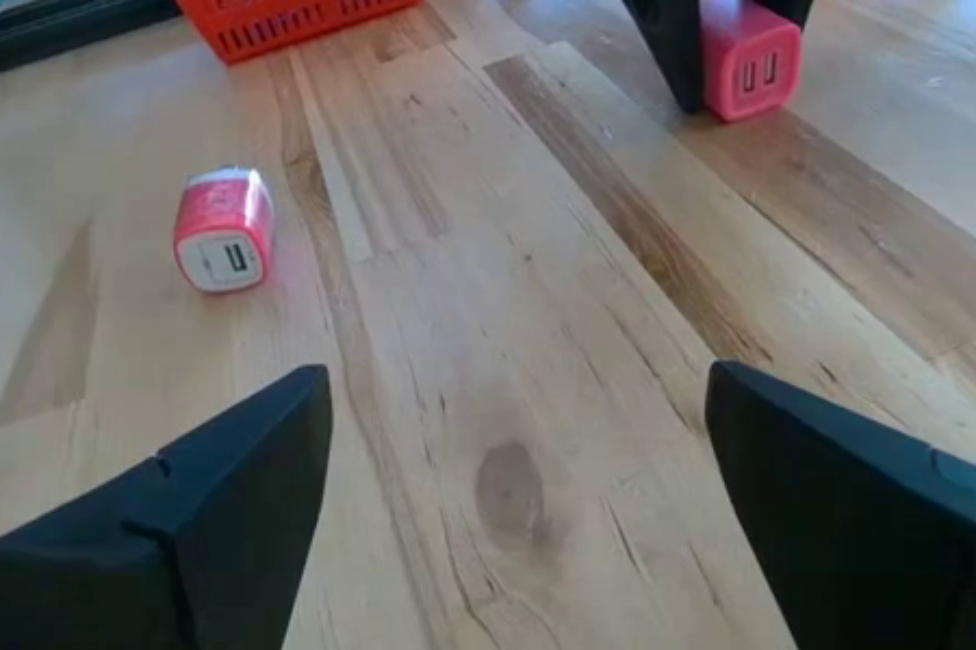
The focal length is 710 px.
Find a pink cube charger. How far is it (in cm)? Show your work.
Pixel: (749, 37)
Opposite edges: (749, 1), (756, 114)
Size in the image = √((756 - 749)² + (114 - 1)²) = 113 px
Real size ≈ 4.2 cm
Distance from the camera = focal length × real size / size in the image = 710 × 4.2 / 113 = 26.4 cm
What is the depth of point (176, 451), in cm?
7.5
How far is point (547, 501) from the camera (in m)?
0.169
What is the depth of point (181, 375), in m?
0.225
